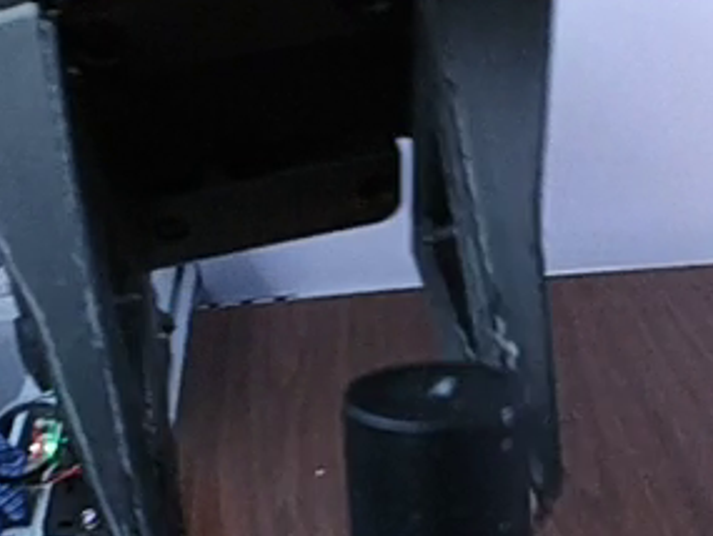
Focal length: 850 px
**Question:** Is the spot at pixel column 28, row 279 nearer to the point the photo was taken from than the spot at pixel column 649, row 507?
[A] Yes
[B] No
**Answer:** A

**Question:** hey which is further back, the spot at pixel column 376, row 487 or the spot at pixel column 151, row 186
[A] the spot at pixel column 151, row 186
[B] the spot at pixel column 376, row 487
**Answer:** A

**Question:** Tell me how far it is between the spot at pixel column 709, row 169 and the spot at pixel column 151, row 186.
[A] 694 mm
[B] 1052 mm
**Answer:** A

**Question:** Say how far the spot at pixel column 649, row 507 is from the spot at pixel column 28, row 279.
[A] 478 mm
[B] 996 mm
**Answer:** A

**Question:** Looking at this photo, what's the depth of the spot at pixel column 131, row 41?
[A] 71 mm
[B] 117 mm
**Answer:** B

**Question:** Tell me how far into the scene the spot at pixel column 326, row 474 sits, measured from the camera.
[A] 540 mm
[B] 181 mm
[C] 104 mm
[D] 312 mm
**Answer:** A

